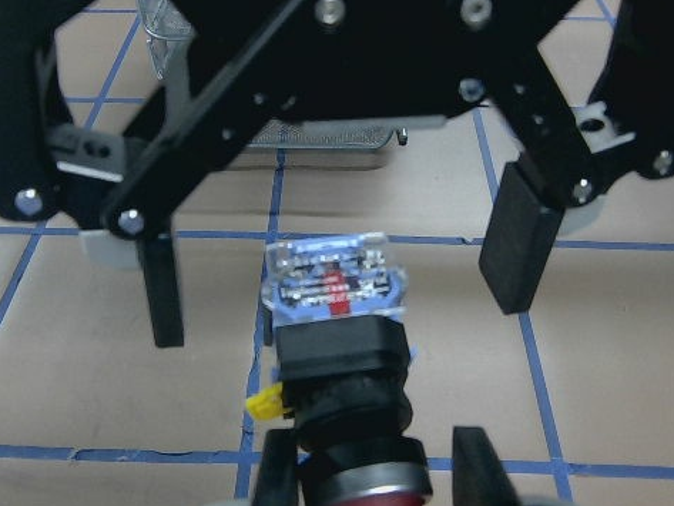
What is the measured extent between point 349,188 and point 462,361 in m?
0.241

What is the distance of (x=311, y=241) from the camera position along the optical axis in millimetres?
184

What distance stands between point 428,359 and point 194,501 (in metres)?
0.223

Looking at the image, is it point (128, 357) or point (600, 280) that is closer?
point (128, 357)

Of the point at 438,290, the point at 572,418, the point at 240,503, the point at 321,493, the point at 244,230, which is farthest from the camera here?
the point at 244,230

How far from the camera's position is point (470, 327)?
605 millimetres

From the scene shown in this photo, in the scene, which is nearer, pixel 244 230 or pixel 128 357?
pixel 128 357

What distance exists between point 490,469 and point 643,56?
93 mm

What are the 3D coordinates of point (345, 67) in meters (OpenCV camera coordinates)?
(0.002, -0.034, 0.120)

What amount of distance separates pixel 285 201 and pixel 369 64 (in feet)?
1.953

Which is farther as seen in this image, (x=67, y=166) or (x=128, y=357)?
(x=128, y=357)

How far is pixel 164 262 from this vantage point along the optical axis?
0.464ft

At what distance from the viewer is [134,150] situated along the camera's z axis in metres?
0.138

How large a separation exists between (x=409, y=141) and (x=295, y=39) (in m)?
0.688

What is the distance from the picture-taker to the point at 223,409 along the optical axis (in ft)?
1.773

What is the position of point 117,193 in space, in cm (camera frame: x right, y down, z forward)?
(-4.4, -1.2, 13.1)

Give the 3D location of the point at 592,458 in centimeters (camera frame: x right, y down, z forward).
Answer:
(19.8, 15.9, 52.2)

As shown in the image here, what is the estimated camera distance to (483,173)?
2.468 feet

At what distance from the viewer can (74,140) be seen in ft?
0.431

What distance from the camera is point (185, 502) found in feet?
1.602

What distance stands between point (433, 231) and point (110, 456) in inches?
14.68

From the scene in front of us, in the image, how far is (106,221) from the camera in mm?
132

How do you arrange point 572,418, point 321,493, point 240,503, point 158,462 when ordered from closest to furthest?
point 240,503, point 321,493, point 158,462, point 572,418
